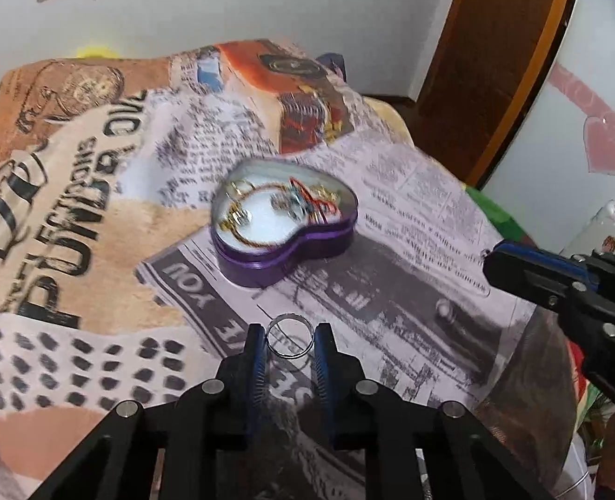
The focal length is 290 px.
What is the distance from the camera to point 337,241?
187 mm

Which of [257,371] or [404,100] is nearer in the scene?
[257,371]

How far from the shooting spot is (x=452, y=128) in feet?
5.454

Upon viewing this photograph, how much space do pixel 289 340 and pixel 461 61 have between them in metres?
2.048

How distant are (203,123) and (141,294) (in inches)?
7.52

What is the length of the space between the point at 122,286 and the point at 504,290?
203mm

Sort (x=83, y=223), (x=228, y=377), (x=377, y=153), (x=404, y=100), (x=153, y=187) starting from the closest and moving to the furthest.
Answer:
1. (x=228, y=377)
2. (x=83, y=223)
3. (x=153, y=187)
4. (x=377, y=153)
5. (x=404, y=100)

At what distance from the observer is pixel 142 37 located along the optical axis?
2.635ft

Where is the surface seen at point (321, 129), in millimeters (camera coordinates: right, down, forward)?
(18, -147, 327)

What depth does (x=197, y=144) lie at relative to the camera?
0.792ft

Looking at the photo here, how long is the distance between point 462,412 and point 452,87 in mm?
2085

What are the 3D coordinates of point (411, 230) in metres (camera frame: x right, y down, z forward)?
(0.084, -0.016, 0.221)

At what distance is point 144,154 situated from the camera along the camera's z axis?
0.651 ft

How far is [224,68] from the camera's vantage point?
19.74 inches

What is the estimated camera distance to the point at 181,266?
0.174 m

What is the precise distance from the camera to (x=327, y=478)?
0.099 m

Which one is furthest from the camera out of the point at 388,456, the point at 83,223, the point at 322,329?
the point at 83,223

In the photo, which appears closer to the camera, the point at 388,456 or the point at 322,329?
the point at 388,456

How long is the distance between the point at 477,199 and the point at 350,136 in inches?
6.56

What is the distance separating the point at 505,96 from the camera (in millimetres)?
1206

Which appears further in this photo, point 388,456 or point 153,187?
point 153,187

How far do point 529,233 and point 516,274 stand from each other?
1153 mm

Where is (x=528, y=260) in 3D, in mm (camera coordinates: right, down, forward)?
(95, 4, 96)
